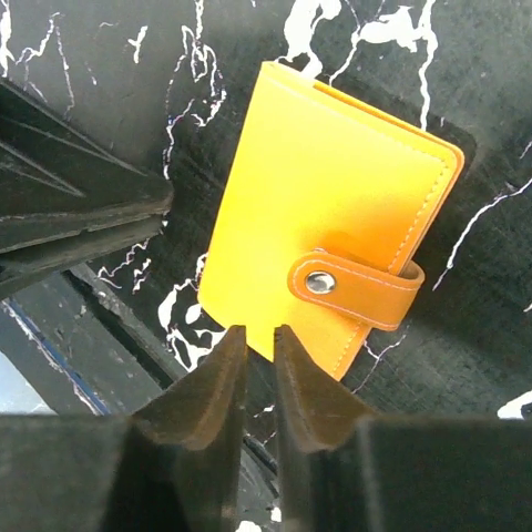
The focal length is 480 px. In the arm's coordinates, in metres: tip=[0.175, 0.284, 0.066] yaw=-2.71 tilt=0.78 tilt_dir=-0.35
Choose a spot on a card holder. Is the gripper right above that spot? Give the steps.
Card holder: pixel (344, 176)
Where the gripper would land: (258, 332)
Error right in the picture ≈ 0.011 m
Error up in the picture ≈ 0.045 m
Picture right, in the arm's axes = (cos(yaw), sin(yaw)) = (cos(-2.71), sin(-2.71)) = (-0.908, -0.418)
Picture up, in the arm's axes = (-sin(yaw), cos(yaw)) = (0.418, -0.908)
Move = error right · picture right + error up · picture up = 0.011 · (-0.908, -0.418) + 0.045 · (0.418, -0.908) = (0.009, -0.045) m
New position = tip + move = (0.175, 0.284) + (0.009, -0.045) = (0.184, 0.239) m
Length of the move = √(0.009² + (-0.045)²) = 0.046 m
Lined up (within 0.02 m)? 0.046 ≥ 0.02, so no
